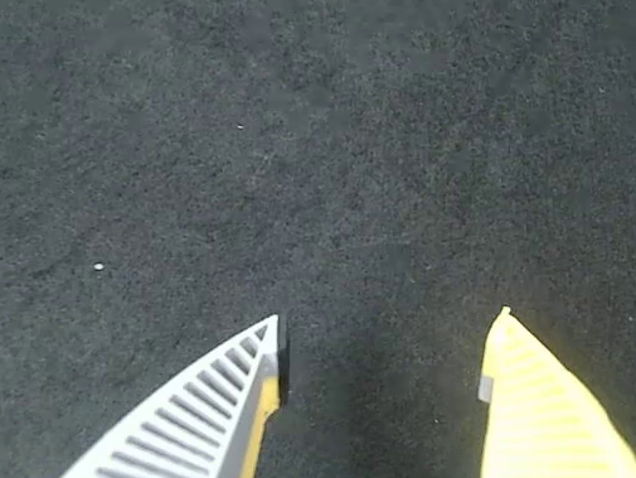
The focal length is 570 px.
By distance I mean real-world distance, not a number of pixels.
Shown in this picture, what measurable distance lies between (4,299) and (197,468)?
114 millimetres

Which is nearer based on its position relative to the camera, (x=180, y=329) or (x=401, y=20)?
(x=180, y=329)

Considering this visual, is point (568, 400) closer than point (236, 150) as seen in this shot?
Yes

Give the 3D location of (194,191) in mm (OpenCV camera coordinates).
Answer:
(-40, -15, 185)

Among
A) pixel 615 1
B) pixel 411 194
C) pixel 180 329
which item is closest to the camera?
pixel 180 329

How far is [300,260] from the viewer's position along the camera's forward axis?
183mm

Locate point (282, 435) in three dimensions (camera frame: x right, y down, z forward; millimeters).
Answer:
(-10, 58, 169)

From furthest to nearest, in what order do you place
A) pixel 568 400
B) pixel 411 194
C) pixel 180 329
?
1. pixel 411 194
2. pixel 180 329
3. pixel 568 400

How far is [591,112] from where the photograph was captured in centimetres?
21.1

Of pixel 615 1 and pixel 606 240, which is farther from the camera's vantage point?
pixel 615 1

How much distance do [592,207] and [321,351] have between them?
10.8cm

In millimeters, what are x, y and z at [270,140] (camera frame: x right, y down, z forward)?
(-16, -33, 192)

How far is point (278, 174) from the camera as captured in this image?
0.190 m

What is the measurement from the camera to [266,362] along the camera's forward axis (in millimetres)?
113

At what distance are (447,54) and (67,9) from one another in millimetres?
133

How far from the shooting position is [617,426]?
183 mm

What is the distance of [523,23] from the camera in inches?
8.54

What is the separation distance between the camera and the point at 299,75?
0.200 m

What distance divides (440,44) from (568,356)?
0.117m

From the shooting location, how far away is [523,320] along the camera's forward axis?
188 mm

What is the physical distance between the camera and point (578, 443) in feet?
0.291

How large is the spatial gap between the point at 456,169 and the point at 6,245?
0.479 feet

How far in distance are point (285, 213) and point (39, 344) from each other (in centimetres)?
8.3
